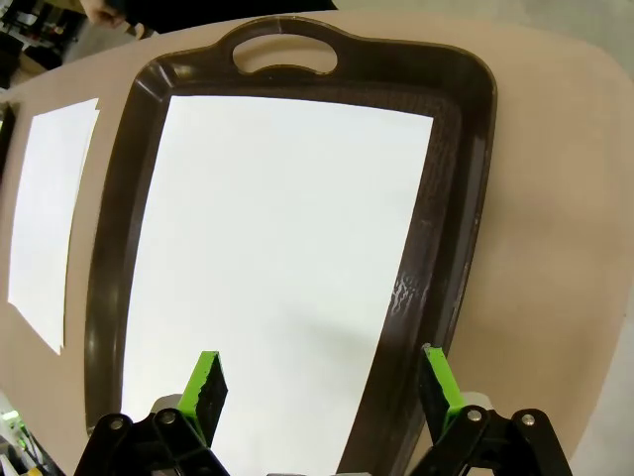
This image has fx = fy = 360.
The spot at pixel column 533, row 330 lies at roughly 17.1 cm from the camera.
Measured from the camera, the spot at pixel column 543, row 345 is 16.7 cm away.
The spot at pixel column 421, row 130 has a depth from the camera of 19.3 cm.
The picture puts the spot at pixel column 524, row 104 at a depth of 17.6 cm.
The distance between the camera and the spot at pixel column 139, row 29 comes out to 159.2 cm.
